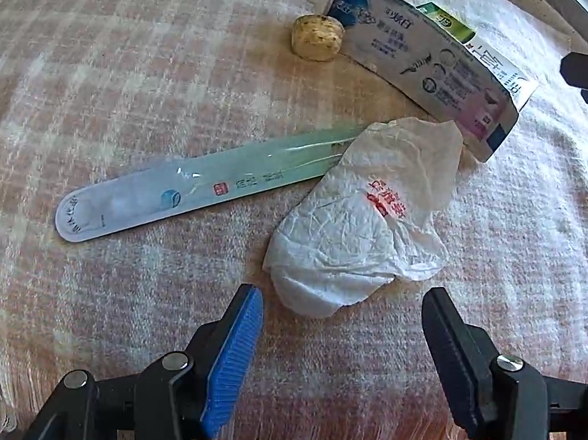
The span of the crumpled white wrapper from edge to edge is 7.6 cm.
The Euclidean distance from the checked cloth at (121, 32) to the long toothbrush package at (201, 187) measures 12.9 cm.
Comparing the crumpled white wrapper and the toothpaste tube, the more distant object is the toothpaste tube.
